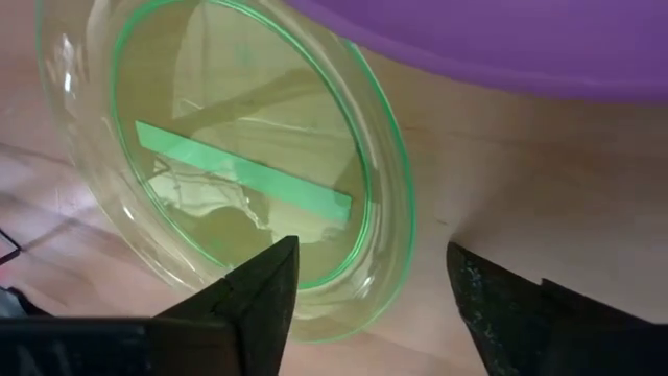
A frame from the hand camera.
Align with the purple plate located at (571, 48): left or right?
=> Right.
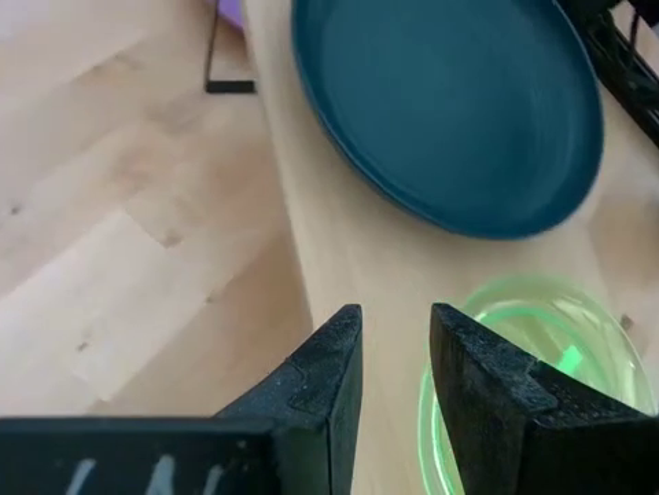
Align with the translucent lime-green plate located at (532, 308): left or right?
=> Right.
